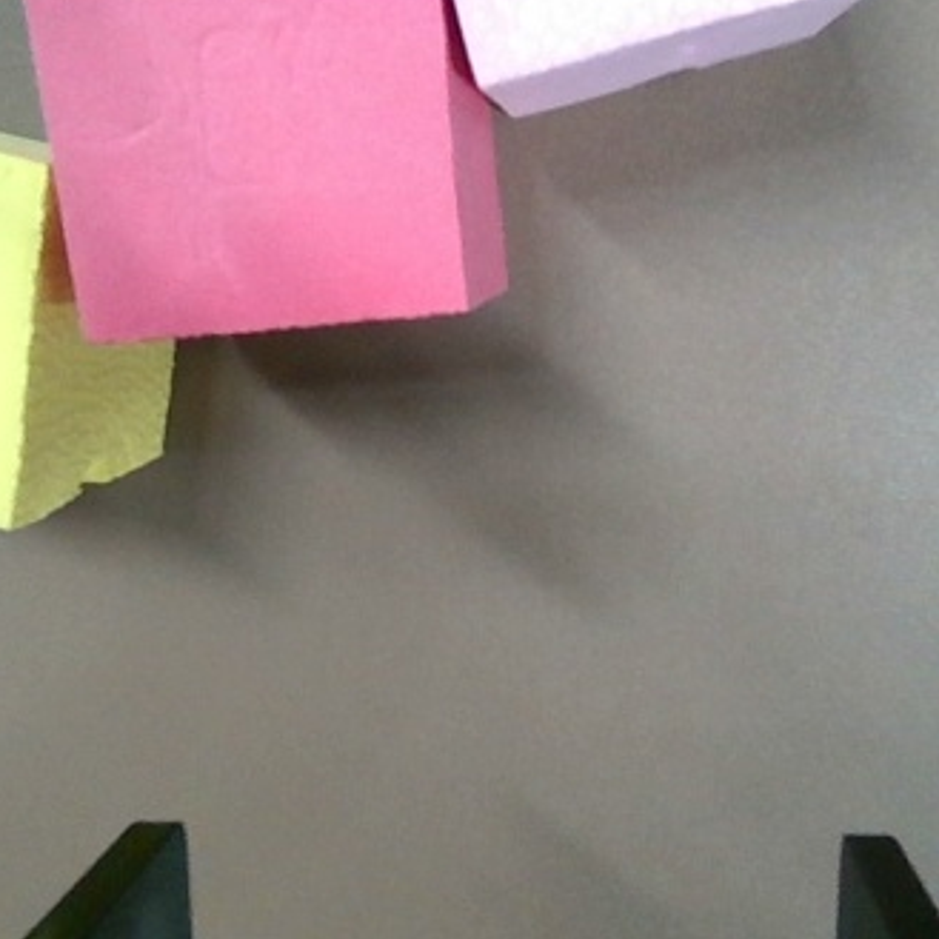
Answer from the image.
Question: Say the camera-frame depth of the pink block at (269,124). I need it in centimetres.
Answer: 16.1

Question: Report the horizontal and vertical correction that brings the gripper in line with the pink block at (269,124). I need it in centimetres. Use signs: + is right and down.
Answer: (-3.6, -11.3)

